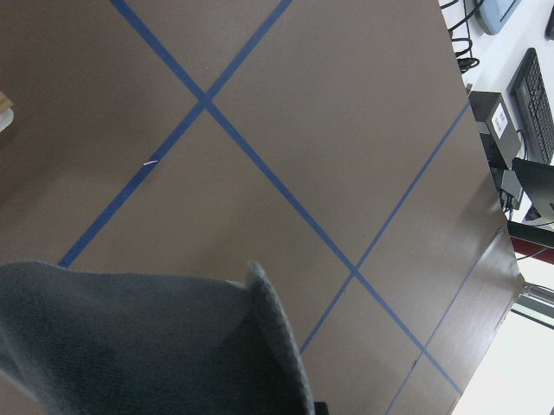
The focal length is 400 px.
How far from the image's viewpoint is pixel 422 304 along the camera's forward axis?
0.875 meters

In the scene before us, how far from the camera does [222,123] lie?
17.55 inches

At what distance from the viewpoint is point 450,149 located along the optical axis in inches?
30.33

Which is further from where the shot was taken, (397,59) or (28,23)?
(397,59)

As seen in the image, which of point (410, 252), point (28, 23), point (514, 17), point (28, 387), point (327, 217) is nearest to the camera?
point (28, 387)

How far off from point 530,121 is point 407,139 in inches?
28.18

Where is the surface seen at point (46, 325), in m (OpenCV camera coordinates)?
(-0.104, 0.052, 0.180)

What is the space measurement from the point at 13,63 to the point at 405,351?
2.828ft

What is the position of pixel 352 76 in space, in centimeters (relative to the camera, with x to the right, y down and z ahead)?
(10.3, -18.3, 55.3)

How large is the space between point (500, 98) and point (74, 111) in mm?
910

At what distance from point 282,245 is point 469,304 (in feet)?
2.362

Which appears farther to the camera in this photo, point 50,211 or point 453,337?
point 453,337

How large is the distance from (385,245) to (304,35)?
0.394 m

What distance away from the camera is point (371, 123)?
604 millimetres

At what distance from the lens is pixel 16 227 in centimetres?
34.7

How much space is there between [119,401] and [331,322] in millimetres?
546

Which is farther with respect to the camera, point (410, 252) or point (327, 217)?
point (410, 252)

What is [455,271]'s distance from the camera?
93.4 centimetres

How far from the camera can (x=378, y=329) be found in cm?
78.4

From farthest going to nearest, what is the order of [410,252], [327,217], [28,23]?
[410,252], [327,217], [28,23]

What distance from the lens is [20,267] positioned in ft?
0.663

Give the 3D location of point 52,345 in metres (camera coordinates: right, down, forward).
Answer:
(-0.098, 0.059, 0.175)

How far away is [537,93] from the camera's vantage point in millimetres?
1150
